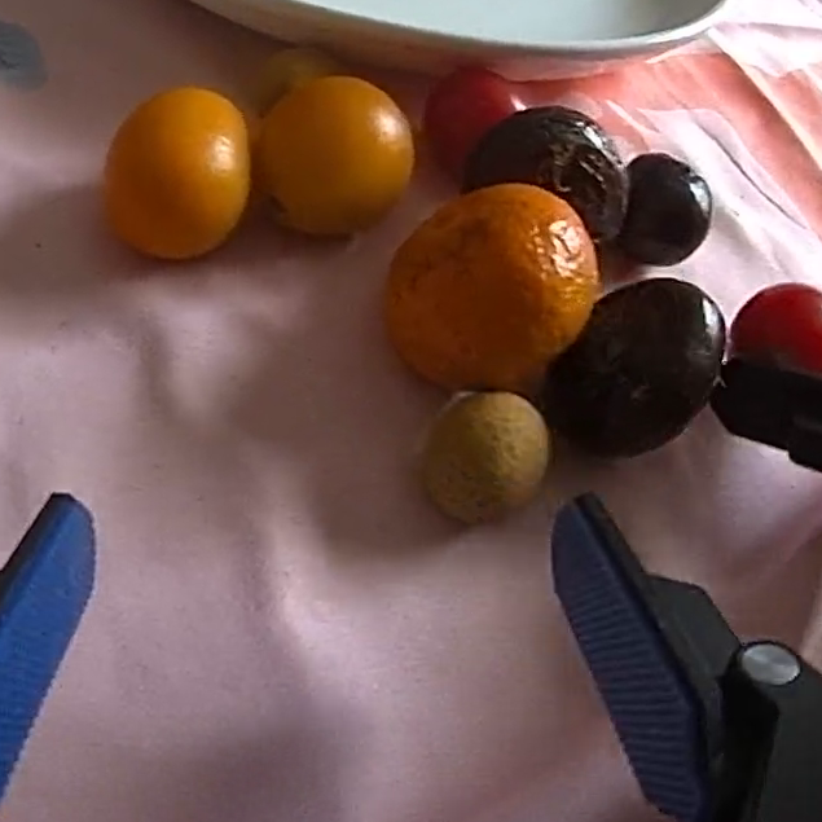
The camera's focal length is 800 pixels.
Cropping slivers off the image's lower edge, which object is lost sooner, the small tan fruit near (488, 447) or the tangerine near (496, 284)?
the small tan fruit
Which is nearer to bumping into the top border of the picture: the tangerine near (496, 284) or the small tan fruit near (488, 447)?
the tangerine
